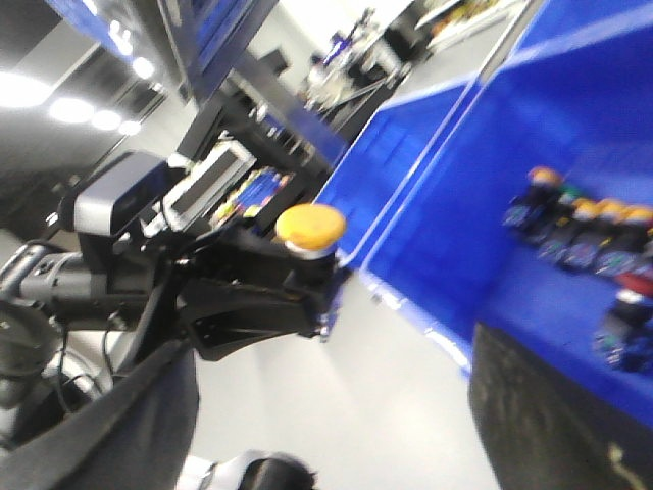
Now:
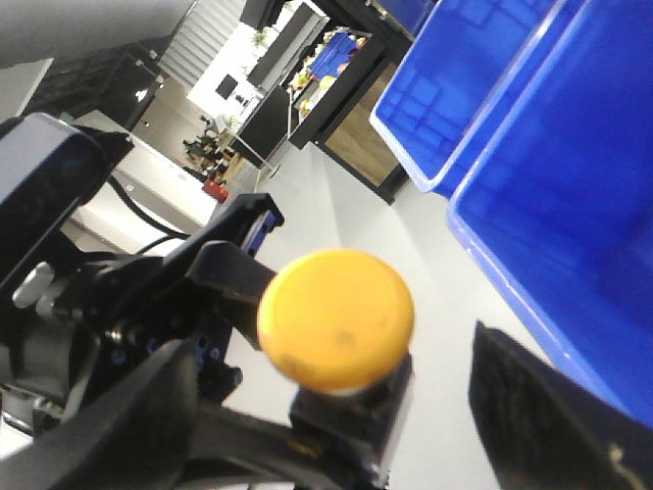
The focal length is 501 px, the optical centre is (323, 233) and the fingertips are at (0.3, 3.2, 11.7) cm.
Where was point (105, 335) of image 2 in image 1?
[175, 263]
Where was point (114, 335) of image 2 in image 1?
[182, 261]
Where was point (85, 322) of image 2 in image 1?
[166, 253]
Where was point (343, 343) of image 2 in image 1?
[315, 229]
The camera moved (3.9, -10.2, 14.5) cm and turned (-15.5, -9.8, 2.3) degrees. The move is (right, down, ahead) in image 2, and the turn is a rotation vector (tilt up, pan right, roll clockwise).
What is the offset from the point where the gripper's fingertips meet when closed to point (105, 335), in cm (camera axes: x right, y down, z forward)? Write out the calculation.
In image 1: (175, 263)
Lens distortion: small
Corrected for the turn = (175, 263) rotated by (15.5, 9.8, -2.3) degrees = (262, 131)
Parallax in y = 131 − 335 = -204 px
Pixels from centre = 131 − 233 = -102 px
Depth = (focal length × move down − pixels from centre × move ahead) / parallax = (501 × (-10.2) − (-102) × 14.5) / (-204) = (-5110.2 − (-1479)) / (-204) = -3631.2 / (-204) = 17.8 cm
Right of the camera = (x − centre x) × depth / focal length = (105 − 323) × 17.8 / 501 = -7.7 cm
Down from the camera = (y − centre y) × depth / focal length = (335 − 233) × 17.8 / 501 = 3.6 cm
Offset = (right, down, depth) − fingertips = (-7.7, 3.6, 17.8) − (0.3, 3.2, 11.7) = (-8.0, 0.4, 6.1) cm
Would the fingertips close on that exact spot? no
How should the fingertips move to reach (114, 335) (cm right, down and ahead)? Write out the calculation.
In image 1: (182, 261)
Lens distortion: small
Corrected for the turn = (182, 261) rotated by (15.5, 9.8, -2.3) degrees = (268, 129)
Parallax in y = 129 − 335 = -206 px
Pixels from centre = 129 − 233 = -104 px
Depth = (focal length × move down − pixels from centre × move ahead) / parallax = (501 × (-10.2) − (-104) × 14.5) / (-206) = (-5110.2 − (-1508)) / (-206) = -3602.2 / (-206) = 17.5 cm
Right of the camera = (x − centre x) × depth / focal length = (114 − 323) × 17.5 / 501 = -7.3 cm
Down from the camera = (y − centre y) × depth / focal length = (335 − 233) × 17.5 / 501 = 3.6 cm
Offset = (right, down, depth) − fingertips = (-7.3, 3.6, 17.5) − (0.3, 3.2, 11.7) = (-7.6, 0.4, 5.8) cm
Would the fingertips close on that exact spot? no
